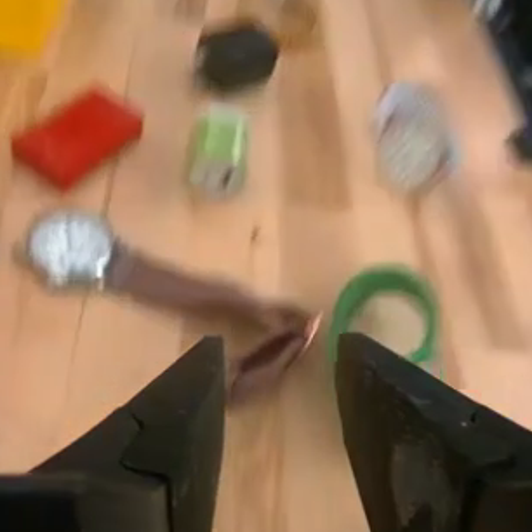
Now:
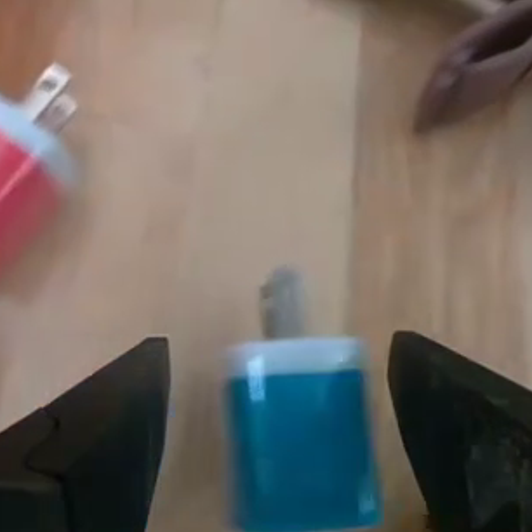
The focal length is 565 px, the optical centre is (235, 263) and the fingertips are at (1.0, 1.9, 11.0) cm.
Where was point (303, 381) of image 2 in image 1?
out of view
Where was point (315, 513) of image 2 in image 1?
out of view
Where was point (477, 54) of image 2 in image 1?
[245, 365]
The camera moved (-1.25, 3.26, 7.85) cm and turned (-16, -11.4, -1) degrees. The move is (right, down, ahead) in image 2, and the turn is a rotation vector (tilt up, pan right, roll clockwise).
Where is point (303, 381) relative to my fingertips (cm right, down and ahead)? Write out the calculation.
In image 1: out of view, so can't triangulate
Depth by eye: about 10.2 cm
Right of the camera = (x - centre x) * depth / focal length = (303 - 235) * 10.2 / 565 = 1.2 cm
Down from the camera = (y - centre y) * depth / focal length = (381 - 263) * 10.2 / 565 = 2.1 cm
From the fingertips = (right, down, depth) - fingertips = (1.2, 2.1, 10.2) - (1.0, 1.9, 11.0) = (0.2, 0.2, -0.8) cm
If I closed now, would that point be between the fingertips? yes
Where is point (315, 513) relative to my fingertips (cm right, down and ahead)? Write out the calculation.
In image 1: out of view, so can't triangulate
Depth by eye: about 9.7 cm
Right of the camera = (x - centre x) * depth / focal length = (315 - 235) * 9.7 / 565 = 1.4 cm
Down from the camera = (y - centre y) * depth / focal length = (513 - 263) * 9.7 / 565 = 4.3 cm
From the fingertips = (right, down, depth) - fingertips = (1.4, 4.3, 9.7) - (1.0, 1.9, 11.0) = (0.4, 2.4, -1.3) cm
If I closed now, would that point be between the fingertips? no
